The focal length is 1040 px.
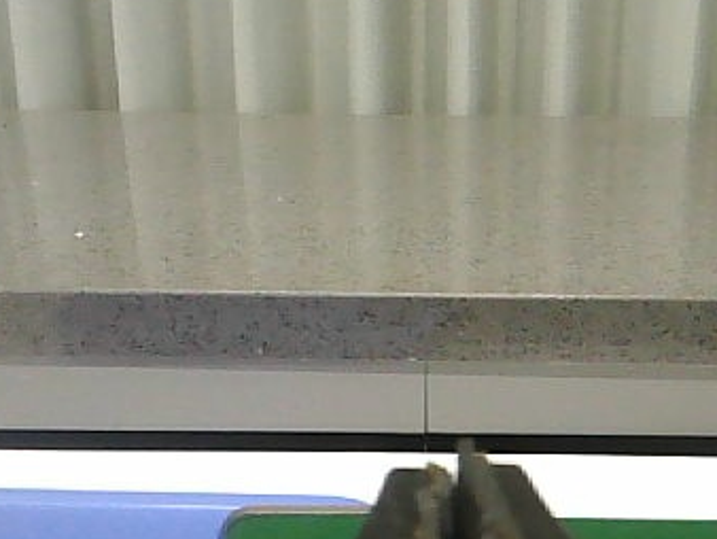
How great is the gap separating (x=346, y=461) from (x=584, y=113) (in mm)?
646

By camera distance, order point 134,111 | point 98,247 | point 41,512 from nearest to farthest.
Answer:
point 41,512
point 98,247
point 134,111

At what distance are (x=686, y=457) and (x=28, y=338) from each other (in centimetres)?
37.3

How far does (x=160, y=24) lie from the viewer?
1.135 m

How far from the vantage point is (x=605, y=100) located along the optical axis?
110.8 centimetres

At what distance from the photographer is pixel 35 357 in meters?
0.602

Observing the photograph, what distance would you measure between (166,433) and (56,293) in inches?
3.97

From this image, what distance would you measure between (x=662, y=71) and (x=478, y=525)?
1036 millimetres

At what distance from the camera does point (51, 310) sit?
0.590 metres

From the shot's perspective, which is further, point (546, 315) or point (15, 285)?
point (15, 285)

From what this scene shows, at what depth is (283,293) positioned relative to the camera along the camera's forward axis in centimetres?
57.3

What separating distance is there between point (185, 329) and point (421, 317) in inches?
5.15

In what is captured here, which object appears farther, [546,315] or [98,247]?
[98,247]

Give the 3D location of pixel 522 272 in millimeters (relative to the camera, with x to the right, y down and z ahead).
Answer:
(95, 2, 598)

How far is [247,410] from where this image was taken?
0.601 metres

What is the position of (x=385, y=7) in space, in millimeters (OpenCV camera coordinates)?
(28, -273, 1096)

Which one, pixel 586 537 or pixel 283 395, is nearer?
pixel 586 537

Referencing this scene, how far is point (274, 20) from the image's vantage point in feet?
3.662

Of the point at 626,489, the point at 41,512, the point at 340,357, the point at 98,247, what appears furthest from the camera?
the point at 98,247

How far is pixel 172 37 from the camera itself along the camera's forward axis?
1143mm

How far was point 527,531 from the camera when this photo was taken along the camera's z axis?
10.0 centimetres

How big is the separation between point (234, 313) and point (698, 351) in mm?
256

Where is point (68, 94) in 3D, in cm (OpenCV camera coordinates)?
(-31.4, -19.1, 118.1)
